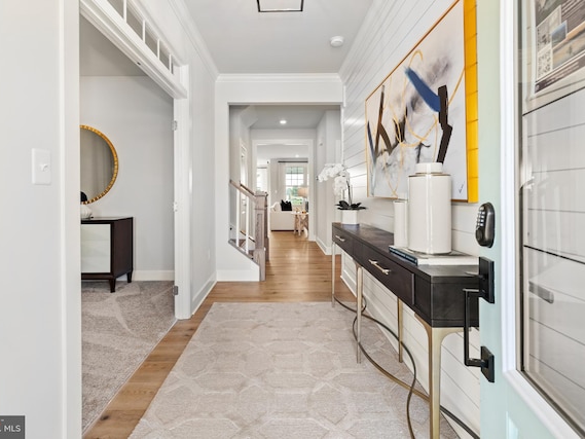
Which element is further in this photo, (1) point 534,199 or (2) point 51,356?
(2) point 51,356

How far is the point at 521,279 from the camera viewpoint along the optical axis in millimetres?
613

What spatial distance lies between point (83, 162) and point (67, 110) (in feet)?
11.2

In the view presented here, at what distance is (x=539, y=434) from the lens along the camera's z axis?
53 centimetres

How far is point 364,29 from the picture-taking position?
2840mm

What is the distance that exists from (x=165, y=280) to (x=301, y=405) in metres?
3.01

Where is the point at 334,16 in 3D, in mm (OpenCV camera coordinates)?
(369, -1790, 2737)

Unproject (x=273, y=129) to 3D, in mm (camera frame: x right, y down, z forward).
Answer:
(-476, -2281, 7755)

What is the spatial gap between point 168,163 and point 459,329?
388 cm

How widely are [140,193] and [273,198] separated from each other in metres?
9.66

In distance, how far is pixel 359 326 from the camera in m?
2.00

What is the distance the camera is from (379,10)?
2468 millimetres

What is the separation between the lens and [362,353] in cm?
215

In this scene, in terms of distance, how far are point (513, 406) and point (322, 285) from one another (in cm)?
332

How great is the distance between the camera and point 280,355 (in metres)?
2.12

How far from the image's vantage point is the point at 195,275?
304 cm

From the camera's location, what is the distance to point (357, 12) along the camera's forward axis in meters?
2.68

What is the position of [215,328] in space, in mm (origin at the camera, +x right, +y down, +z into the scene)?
(-644, 907, 2541)

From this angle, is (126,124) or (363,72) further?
(126,124)

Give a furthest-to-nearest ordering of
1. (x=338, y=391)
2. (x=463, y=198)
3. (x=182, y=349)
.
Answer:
(x=182, y=349) → (x=338, y=391) → (x=463, y=198)

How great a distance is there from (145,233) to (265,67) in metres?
2.65

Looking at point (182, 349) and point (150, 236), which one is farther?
point (150, 236)

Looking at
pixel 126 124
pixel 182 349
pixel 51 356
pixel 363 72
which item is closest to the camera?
pixel 51 356
